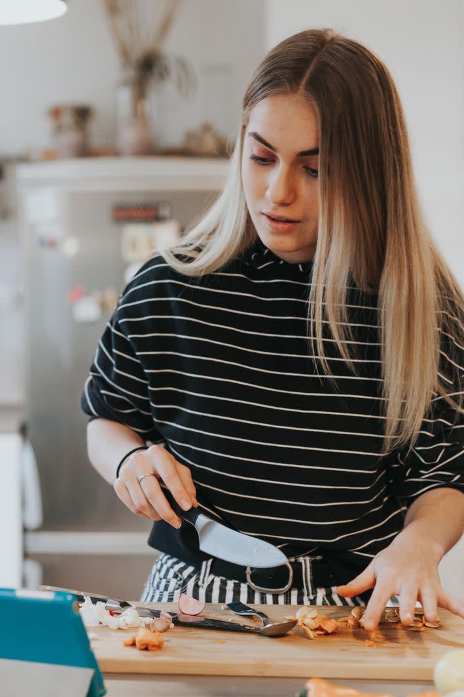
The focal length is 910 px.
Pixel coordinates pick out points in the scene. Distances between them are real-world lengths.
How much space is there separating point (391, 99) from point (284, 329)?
1.03ft

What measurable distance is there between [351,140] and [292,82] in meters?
0.10

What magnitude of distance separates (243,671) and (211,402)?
1.33 ft

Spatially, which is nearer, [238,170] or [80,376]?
[238,170]

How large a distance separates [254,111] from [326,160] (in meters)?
0.12

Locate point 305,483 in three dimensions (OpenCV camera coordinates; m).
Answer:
(0.09, 0.17, 1.12)

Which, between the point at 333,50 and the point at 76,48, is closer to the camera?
the point at 333,50

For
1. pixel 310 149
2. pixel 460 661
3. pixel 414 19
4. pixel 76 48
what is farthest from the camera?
pixel 76 48

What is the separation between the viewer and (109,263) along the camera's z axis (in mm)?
3053

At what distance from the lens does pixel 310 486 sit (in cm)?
112

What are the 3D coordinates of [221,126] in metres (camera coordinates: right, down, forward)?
(-0.04, -0.85, 3.48)

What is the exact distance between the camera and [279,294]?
119 centimetres

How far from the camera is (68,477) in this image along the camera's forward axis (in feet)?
10.1

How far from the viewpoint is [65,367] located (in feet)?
10.1

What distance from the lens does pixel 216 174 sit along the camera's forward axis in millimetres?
3014

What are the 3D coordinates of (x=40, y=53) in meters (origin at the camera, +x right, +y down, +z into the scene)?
(-0.73, -1.12, 3.48)

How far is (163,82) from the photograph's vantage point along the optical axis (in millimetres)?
3466

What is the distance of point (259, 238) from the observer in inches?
48.6

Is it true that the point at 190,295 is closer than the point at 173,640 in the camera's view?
No

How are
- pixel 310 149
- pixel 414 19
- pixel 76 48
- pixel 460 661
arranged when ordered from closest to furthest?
1. pixel 460 661
2. pixel 310 149
3. pixel 414 19
4. pixel 76 48

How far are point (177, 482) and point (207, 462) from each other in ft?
0.49

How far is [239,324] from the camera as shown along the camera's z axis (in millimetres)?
1186

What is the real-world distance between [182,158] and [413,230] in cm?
205
